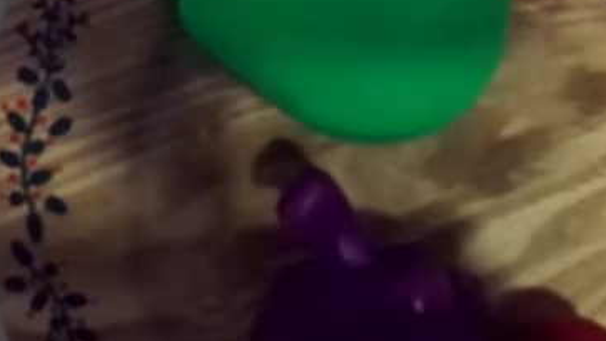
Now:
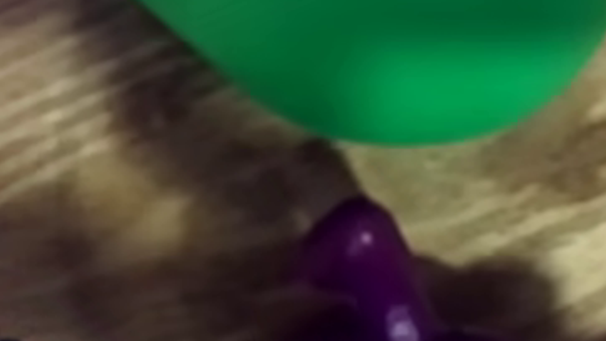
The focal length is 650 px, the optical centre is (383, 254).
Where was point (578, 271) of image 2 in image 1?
[495, 247]
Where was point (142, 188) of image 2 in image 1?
[190, 180]
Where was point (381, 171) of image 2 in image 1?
[355, 172]
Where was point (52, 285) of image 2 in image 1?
[115, 250]
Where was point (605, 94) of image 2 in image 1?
[510, 120]
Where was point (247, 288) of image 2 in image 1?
[261, 255]
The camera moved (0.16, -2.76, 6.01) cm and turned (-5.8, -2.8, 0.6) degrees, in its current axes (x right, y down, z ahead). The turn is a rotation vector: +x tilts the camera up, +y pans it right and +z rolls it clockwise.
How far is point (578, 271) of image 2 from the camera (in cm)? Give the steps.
In image 1: (495, 247)
Lens distortion: too large to triangulate
Depth by eye ~ 14.4 cm
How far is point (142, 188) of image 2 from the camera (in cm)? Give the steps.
In image 1: (190, 180)
Lens distortion: too large to triangulate
Depth by eye ~ 13.3 cm
